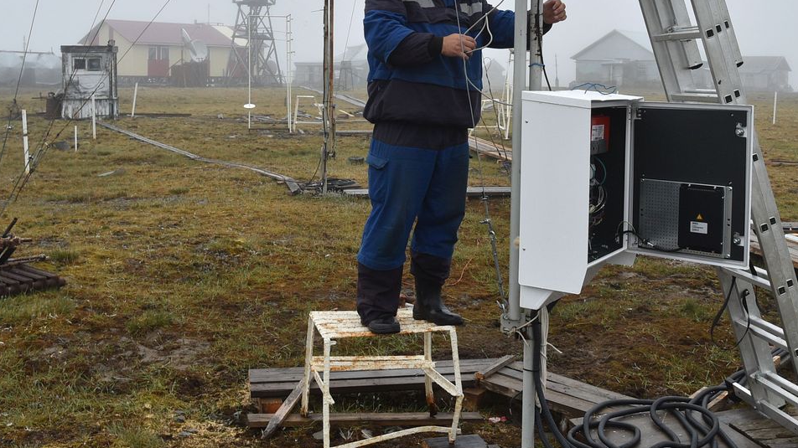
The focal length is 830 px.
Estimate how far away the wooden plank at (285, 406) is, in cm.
473.4
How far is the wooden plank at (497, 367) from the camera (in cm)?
536.5
